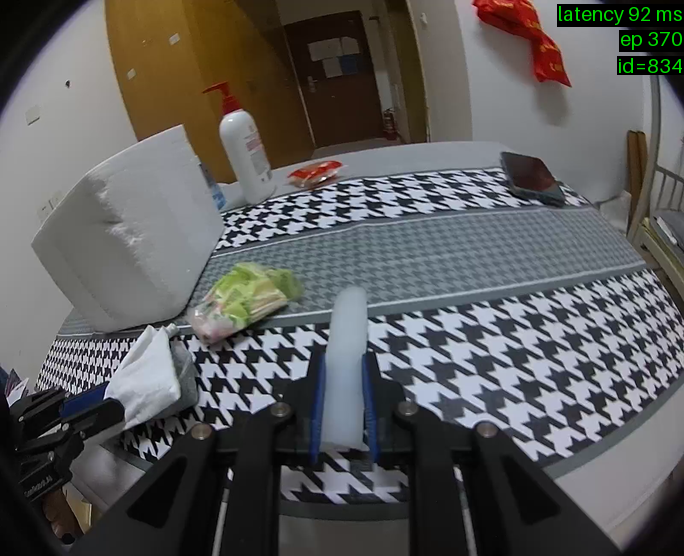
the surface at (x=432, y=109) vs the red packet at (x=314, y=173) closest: the red packet at (x=314, y=173)
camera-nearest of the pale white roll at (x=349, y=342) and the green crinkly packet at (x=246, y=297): the pale white roll
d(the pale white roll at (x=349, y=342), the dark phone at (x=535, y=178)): 33.3 centimeters
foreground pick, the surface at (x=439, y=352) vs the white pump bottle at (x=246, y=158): the surface at (x=439, y=352)
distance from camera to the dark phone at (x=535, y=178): 25.6 centimeters
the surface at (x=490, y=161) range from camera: 33.6 centimeters
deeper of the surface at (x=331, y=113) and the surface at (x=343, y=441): the surface at (x=331, y=113)
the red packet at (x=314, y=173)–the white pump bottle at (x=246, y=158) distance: 10.1 centimeters
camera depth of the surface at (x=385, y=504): 9.2 centimeters
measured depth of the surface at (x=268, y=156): 177.6 centimeters
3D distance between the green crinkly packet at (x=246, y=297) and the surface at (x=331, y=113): 383.1 centimeters
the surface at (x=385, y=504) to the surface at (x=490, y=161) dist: 45.1 centimeters
